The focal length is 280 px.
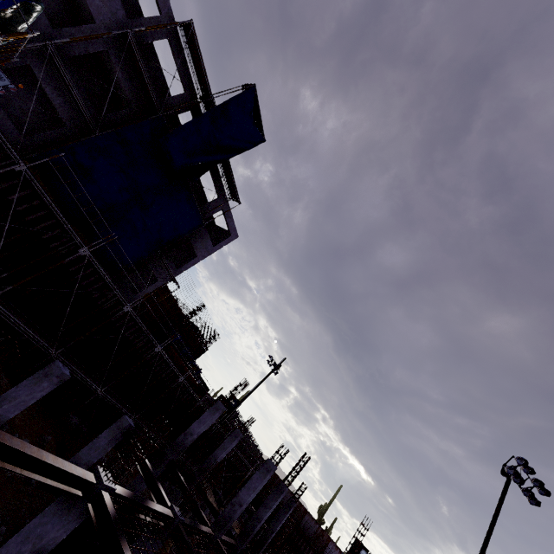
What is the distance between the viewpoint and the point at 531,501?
16469 millimetres

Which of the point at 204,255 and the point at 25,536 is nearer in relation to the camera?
the point at 25,536

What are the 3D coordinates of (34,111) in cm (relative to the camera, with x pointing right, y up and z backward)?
(-1527, 1043, -1742)

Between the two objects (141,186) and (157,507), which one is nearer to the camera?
(157,507)

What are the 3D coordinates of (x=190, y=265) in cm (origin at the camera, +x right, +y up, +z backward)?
(-793, 106, -2523)

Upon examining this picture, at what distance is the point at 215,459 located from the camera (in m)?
20.7

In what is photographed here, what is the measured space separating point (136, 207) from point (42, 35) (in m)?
9.03

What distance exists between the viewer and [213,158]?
2038cm

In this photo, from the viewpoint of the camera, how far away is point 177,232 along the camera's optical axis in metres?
21.2

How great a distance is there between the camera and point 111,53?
15.9 m

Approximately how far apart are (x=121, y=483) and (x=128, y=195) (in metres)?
18.8

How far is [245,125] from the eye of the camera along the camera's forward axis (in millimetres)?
21328

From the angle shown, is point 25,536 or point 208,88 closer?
point 25,536

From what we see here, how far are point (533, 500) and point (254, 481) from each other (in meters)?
16.6

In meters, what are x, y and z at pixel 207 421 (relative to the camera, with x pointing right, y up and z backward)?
(-4.50, -9.36, -17.88)

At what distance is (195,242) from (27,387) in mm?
16541

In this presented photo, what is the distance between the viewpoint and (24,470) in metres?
5.80

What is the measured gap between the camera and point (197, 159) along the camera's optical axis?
19547 mm

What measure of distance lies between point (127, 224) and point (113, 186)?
8.26ft

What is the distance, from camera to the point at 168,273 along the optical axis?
23.8 metres

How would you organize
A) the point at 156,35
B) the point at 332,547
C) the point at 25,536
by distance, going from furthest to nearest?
the point at 332,547 → the point at 156,35 → the point at 25,536

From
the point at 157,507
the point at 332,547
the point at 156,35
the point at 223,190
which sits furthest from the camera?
the point at 332,547

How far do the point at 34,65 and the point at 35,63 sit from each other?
0.13m
